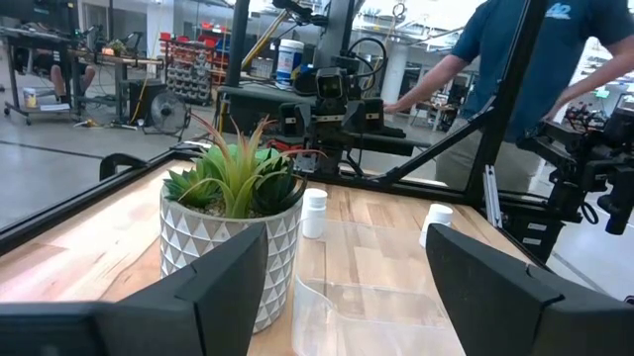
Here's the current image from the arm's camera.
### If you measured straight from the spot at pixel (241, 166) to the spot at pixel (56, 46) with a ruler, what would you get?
435 centimetres

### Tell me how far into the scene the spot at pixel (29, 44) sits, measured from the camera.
330 centimetres

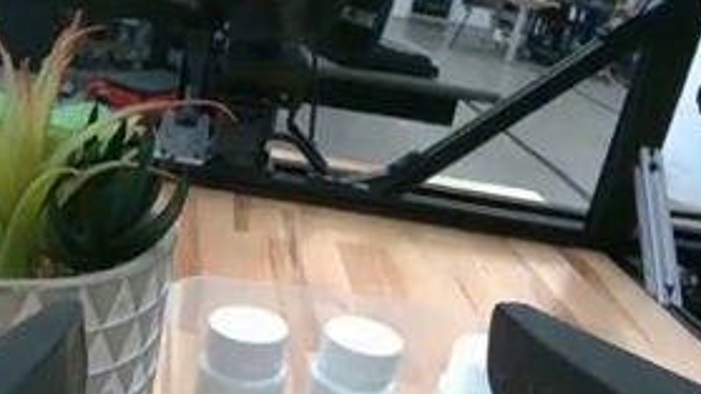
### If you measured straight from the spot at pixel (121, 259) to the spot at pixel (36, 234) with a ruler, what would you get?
4 centimetres

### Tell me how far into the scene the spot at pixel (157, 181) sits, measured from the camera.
29 centimetres

